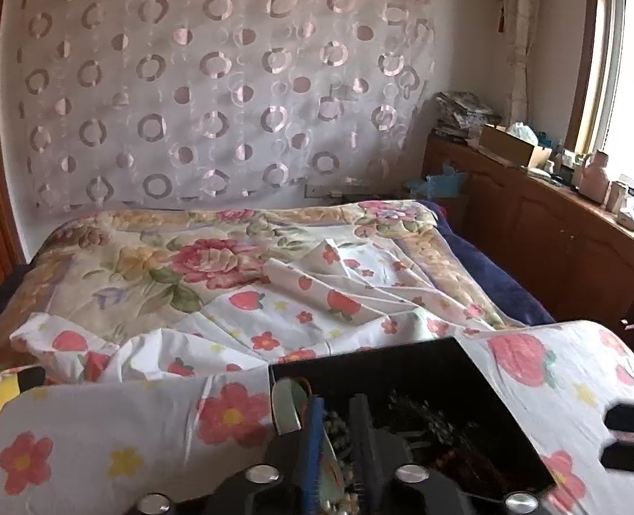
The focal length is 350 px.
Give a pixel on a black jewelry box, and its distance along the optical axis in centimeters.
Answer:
(395,372), 21.9 centimeters

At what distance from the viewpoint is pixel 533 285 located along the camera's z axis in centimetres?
139.9

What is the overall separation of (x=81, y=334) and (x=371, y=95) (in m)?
1.80

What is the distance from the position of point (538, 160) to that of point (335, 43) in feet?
3.90

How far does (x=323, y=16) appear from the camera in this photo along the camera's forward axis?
1.56 meters

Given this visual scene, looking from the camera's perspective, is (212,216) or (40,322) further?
(212,216)

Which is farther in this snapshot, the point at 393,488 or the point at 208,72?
the point at 208,72

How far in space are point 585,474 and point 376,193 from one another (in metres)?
2.02

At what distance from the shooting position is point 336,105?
1.83 meters

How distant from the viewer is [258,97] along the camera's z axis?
1.71m

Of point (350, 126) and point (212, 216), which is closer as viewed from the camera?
point (212, 216)

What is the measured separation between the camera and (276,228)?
3.718ft

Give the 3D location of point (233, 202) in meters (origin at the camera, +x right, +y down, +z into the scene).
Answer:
(-0.468, -0.315, 1.947)

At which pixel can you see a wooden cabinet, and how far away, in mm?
(568, 248), 1211 mm

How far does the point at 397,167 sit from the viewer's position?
2097mm

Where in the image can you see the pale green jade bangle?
(287, 407)

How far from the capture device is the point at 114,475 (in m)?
0.17

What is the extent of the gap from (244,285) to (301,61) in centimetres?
137.8

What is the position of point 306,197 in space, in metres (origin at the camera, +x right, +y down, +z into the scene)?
(-0.061, -0.354, 2.074)

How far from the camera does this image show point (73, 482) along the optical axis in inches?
6.11
